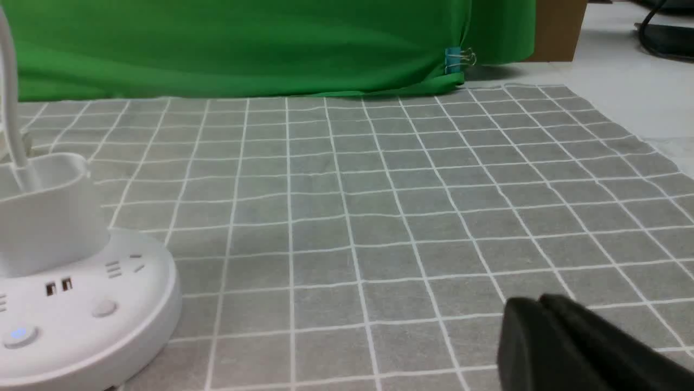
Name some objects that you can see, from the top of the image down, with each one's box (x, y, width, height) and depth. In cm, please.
green cloth: [0, 0, 535, 100], 60.4 cm
brown cardboard box: [526, 0, 61, 62], 73.7 cm
white desk lamp: [0, 7, 182, 384], 28.8 cm
blue binder clip: [445, 47, 32, 27], 64.5 cm

